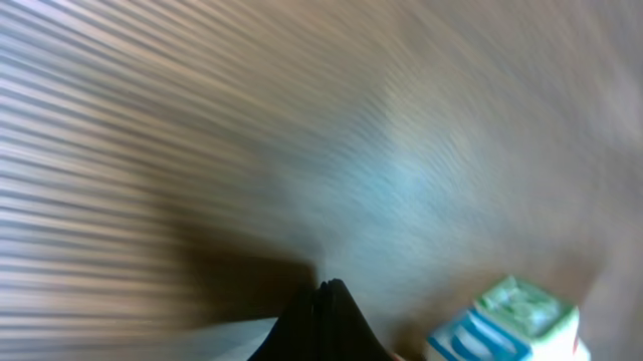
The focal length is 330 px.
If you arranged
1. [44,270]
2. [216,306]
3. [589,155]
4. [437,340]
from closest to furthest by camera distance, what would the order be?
[44,270], [216,306], [437,340], [589,155]

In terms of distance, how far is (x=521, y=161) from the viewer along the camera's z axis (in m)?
0.138

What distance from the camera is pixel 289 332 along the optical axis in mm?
63

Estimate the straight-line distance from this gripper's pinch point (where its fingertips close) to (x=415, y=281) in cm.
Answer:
4.6

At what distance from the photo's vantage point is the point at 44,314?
0.214 ft

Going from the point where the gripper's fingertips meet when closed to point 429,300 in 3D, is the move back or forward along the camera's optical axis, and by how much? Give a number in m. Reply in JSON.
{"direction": "forward", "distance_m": 0.035}

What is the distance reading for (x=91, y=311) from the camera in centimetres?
6.9

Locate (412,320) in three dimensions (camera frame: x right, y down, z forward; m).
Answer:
(0.036, 0.055, 0.128)

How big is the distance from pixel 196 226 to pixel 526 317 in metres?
0.136

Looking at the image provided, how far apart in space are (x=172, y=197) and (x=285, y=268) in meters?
0.037

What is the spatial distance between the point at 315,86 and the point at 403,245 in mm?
64

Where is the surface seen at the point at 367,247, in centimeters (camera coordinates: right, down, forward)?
(1.5, 2.1, 10.5)

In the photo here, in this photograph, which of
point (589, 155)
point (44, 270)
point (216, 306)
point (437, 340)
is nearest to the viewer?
point (44, 270)

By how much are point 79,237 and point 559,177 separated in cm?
18.9

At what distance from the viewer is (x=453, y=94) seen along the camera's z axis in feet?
0.349

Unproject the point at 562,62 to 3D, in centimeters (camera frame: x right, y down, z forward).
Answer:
(9.9, -4.9, 13.3)

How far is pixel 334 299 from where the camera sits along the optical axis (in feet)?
0.257

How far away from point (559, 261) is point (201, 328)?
196mm

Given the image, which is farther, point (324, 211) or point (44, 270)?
point (324, 211)

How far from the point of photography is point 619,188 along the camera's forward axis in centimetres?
20.1

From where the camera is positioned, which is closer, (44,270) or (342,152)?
(44,270)

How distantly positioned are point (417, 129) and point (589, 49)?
0.339ft

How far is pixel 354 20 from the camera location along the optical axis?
82mm

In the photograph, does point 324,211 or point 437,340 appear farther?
point 437,340

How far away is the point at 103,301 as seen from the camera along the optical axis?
7.0 cm

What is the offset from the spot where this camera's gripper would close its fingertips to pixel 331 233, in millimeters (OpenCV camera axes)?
(4, -18, 1)

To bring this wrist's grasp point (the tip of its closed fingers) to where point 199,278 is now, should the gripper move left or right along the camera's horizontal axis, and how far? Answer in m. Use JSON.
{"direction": "left", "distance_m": 0.029}
